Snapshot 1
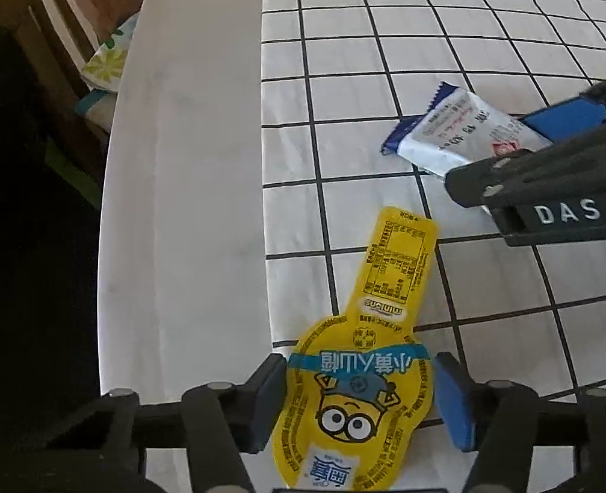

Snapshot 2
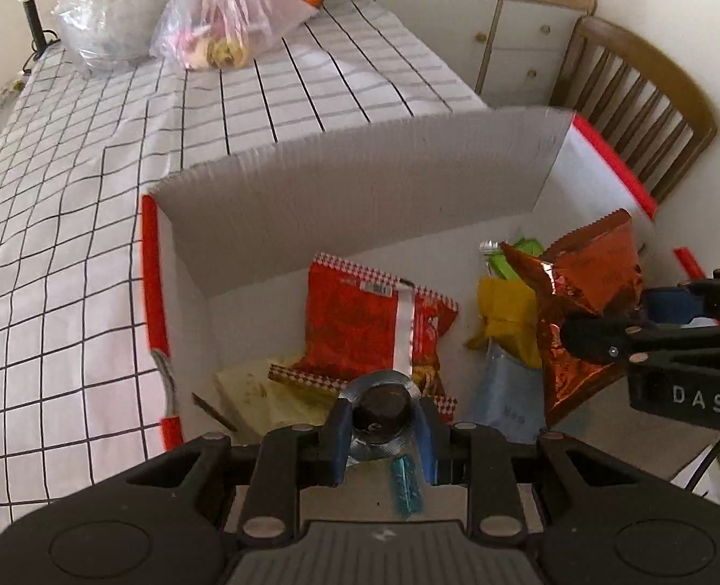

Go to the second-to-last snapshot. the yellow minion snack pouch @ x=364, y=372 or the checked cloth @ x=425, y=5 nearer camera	the yellow minion snack pouch
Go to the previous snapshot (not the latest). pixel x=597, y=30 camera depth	27.5 cm
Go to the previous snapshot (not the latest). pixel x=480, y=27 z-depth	27.2 cm
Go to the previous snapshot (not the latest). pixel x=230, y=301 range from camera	18.7 cm
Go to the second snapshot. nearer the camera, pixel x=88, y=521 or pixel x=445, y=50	pixel x=88, y=521
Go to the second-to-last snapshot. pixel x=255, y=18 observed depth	28.6 cm
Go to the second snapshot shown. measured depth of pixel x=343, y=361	19.4 cm
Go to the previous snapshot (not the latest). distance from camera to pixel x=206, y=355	17.6 cm
